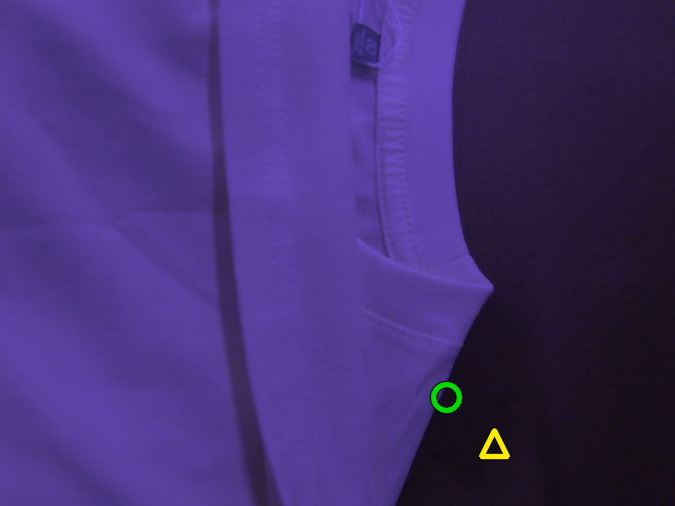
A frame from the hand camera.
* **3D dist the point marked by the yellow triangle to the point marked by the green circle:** 23 millimeters
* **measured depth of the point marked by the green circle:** 169 millimeters
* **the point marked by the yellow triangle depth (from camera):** 168 millimeters
